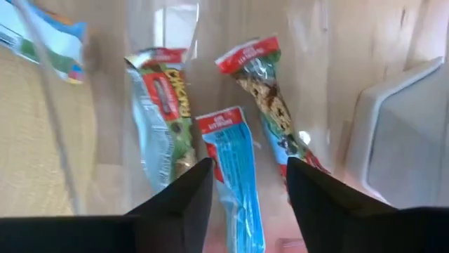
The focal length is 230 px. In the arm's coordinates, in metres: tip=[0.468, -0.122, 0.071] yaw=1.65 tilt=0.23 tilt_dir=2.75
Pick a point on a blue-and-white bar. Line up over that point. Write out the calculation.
Blue-and-white bar: at (231, 175)
Where the gripper would land: (237, 144)
Error right in the image ≈ -0.004 m
Error up in the image ≈ -0.020 m
Image right, in the arm's axes = (cos(yaw), sin(yaw)) = (cos(1.65), sin(1.65)) = (-0.079, 0.997)
Image up, in the arm's axes = (-sin(yaw), cos(yaw)) = (-0.997, -0.079)
Move = error right * image right + error up * image up = -0.004 * (-0.079, 0.997) + (-0.020) * (-0.997, -0.079) = (0.020, -0.002) m
Target = tip + move = (0.468, -0.122) + (0.020, -0.002) = (0.488, -0.124) m
Distance to move = sqrt(0.020^2 + (-0.002)^2) = 0.02010 m
Lined up before the move (within 0.02 m)? 0.02010 >= 0.02, so no
